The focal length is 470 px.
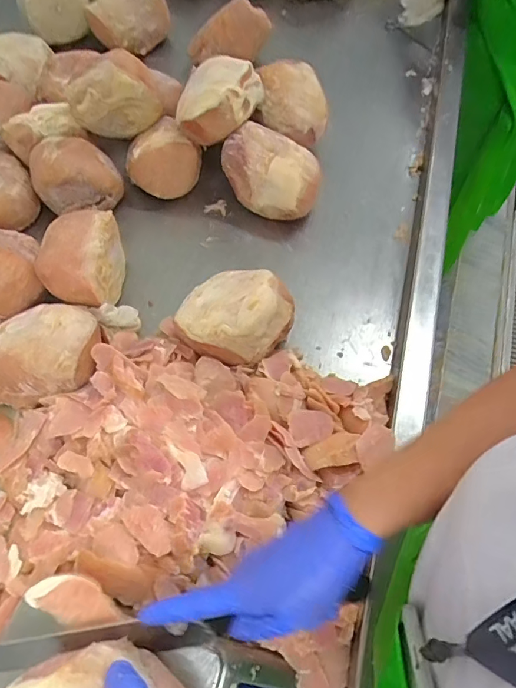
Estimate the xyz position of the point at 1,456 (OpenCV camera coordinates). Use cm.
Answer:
(-30.8, 13.5, 56.0)

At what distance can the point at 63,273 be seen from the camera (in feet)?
1.964

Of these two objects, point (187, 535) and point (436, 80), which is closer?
point (187, 535)

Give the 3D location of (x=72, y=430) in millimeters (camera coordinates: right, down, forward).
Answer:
(-219, 102, 549)

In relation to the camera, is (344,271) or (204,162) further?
(204,162)

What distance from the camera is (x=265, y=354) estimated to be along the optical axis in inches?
23.13

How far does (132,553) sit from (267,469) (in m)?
0.161

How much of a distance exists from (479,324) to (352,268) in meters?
1.207

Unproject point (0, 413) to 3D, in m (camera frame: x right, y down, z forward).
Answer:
(-0.335, 0.090, 0.606)

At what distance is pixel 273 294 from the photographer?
1.854ft

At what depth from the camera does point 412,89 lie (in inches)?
34.32

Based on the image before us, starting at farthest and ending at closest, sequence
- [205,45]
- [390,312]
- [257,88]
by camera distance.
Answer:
[205,45]
[257,88]
[390,312]

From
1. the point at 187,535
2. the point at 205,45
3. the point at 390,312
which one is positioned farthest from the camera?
the point at 205,45

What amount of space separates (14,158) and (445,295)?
140.1 centimetres

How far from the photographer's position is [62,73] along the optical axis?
815 mm

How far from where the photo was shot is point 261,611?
0.333m

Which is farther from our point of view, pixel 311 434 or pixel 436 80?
pixel 436 80

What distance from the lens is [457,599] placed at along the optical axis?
266 millimetres

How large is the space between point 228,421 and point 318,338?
174mm

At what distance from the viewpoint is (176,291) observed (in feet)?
2.287

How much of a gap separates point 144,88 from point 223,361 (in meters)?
0.432

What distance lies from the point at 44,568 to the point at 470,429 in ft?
1.398

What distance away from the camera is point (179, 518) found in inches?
19.17
